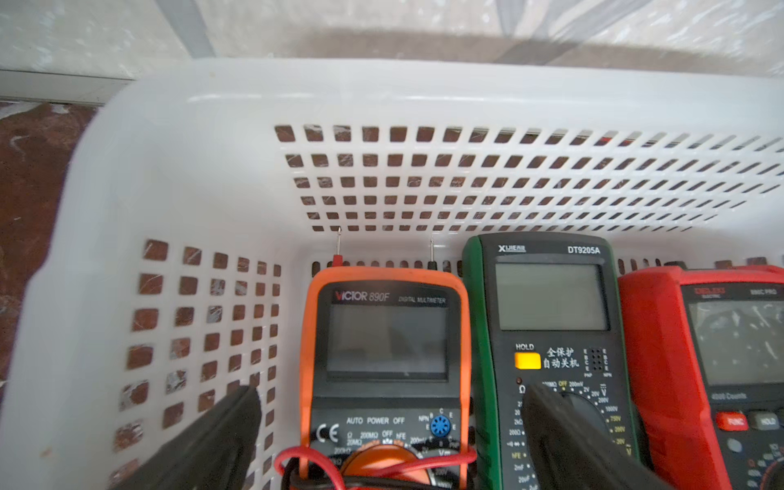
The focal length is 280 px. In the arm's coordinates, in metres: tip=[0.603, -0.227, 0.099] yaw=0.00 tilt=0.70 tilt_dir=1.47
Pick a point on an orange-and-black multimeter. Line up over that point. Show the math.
Orange-and-black multimeter: at (385, 354)
Going straight down, the gripper lands at: (384, 379)
Offset right in the picture ≈ 0.000 m
Offset up in the picture ≈ 0.010 m
Picture right, in the arm's axes = (cos(yaw), sin(yaw)) = (cos(0.00), sin(0.00)) = (1.000, 0.000)
Picture up, in the arm's axes = (-sin(yaw), cos(yaw)) = (0.000, 1.000)
Move = offset right × picture right + offset up × picture up = 0.000 × (1.000, 0.000) + 0.010 × (0.000, 1.000) = (0.000, 0.010) m
Target = tip + move = (0.603, -0.227) + (0.000, 0.010) = (0.603, -0.217) m
Length of the move = √(0.000² + 0.010²) = 0.010 m
Already lined up (within 0.02 m)? 0.010 < 0.02, so yes
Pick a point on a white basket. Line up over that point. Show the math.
White basket: at (186, 174)
Going straight down, the gripper lands at: (384, 379)
Offset right in the picture ≈ -0.070 m
Offset up in the picture ≈ 0.070 m
Picture right, in the arm's axes = (cos(yaw), sin(yaw)) = (cos(0.00), sin(0.00)) = (1.000, 0.000)
Picture up, in the arm's axes = (-sin(yaw), cos(yaw)) = (0.000, 1.000)
Move = offset right × picture right + offset up × picture up = -0.070 × (1.000, 0.000) + 0.070 × (0.000, 1.000) = (-0.070, 0.070) m
Target = tip + move = (0.603, -0.227) + (-0.070, 0.070) = (0.533, -0.157) m
Length of the move = √((-0.070)² + 0.070²) = 0.099 m
Already lined up (within 0.02 m)? 0.099 ≥ 0.02, so no
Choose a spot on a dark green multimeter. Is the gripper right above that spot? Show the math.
Dark green multimeter: at (540, 279)
Going straight down, the gripper lands at: (384, 379)
Offset right in the picture ≈ 0.090 m
Offset up in the picture ≈ 0.044 m
Picture right, in the arm's axes = (cos(yaw), sin(yaw)) = (cos(0.00), sin(0.00)) = (1.000, 0.000)
Picture up, in the arm's axes = (-sin(yaw), cos(yaw)) = (0.000, 1.000)
Move = offset right × picture right + offset up × picture up = 0.090 × (1.000, 0.000) + 0.044 × (0.000, 1.000) = (0.090, 0.044) m
Target = tip + move = (0.603, -0.227) + (0.090, 0.044) = (0.693, -0.183) m
Length of the move = √(0.090² + 0.044²) = 0.100 m
Lined up (within 0.02 m)? 0.100 ≥ 0.02, so no
